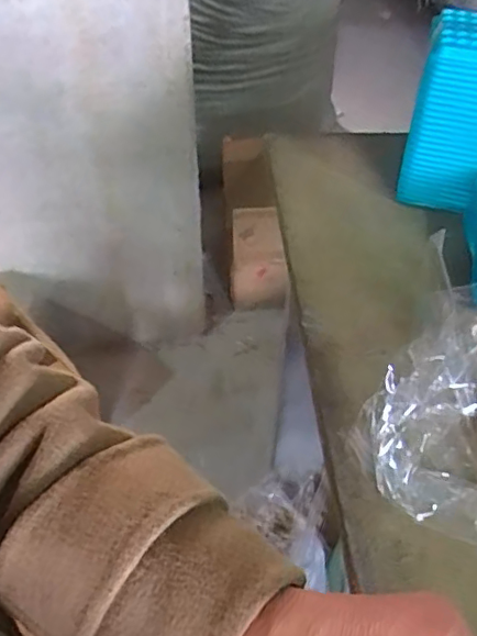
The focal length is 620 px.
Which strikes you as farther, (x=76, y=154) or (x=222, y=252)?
(x=222, y=252)

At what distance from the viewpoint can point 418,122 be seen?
20.21 inches

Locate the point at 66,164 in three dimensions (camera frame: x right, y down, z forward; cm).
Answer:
(-28.2, -25.0, 104.7)

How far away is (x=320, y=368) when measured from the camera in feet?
1.418

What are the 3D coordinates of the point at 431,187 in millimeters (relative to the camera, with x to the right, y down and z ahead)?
(170, -114, 545)

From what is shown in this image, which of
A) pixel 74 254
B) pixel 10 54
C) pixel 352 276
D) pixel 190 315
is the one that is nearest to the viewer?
pixel 352 276

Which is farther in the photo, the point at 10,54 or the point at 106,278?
the point at 106,278

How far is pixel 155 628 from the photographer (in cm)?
21.7

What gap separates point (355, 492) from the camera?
0.361 metres

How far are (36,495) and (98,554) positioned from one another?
3.8 cm

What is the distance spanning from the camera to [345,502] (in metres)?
0.360

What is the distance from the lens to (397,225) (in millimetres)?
547

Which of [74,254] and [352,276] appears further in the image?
[74,254]

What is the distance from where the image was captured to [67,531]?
0.786 feet

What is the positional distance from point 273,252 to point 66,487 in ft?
3.463

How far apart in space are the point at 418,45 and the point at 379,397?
2619 millimetres

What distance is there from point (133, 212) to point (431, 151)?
2.307 ft

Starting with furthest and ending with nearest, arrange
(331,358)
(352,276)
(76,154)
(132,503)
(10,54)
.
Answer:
(76,154) > (10,54) > (352,276) > (331,358) > (132,503)

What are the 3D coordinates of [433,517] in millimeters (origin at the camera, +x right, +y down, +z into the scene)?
(110, 113, 336)

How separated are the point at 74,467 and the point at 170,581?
2.70 inches

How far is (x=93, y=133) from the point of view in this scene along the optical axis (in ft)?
3.328

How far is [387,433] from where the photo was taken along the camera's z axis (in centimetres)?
35.6

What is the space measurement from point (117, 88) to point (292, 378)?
0.529 metres
